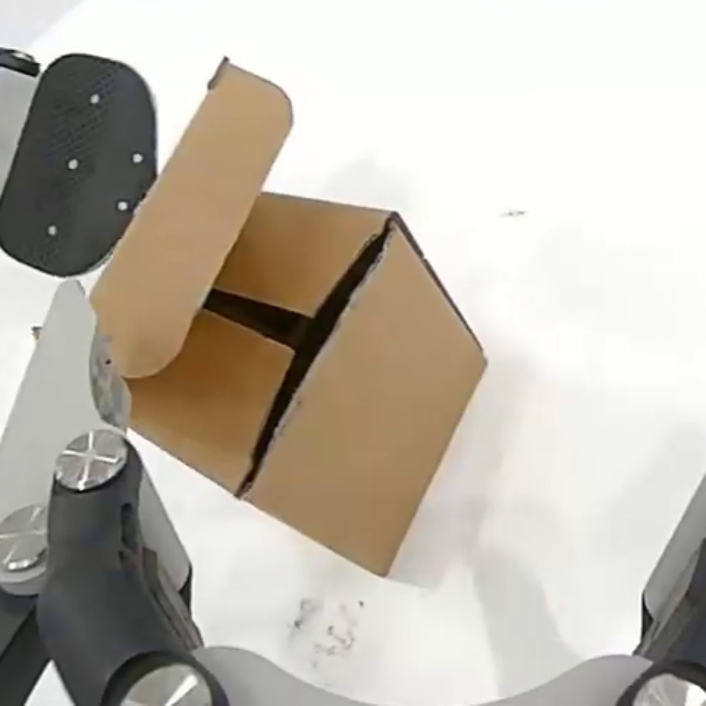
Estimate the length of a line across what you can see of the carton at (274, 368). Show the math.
Physical size ~ 8.1 cm
Edges: (212, 478), (366, 208)
Apparent size = sqrt((366 - 212)**2 + (478 - 208)**2) = 311 px
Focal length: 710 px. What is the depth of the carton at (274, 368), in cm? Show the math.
Depth = focal length * physical size / apparent size = 710 * 8.1 / 311 = 18.5 cm
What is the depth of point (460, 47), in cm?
37.4
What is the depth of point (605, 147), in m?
0.29
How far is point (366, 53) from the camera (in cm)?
40.6
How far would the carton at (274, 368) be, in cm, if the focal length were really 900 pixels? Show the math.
Depth = focal length * physical size / apparent size = 900 * 8.1 / 311 = 23.4 cm
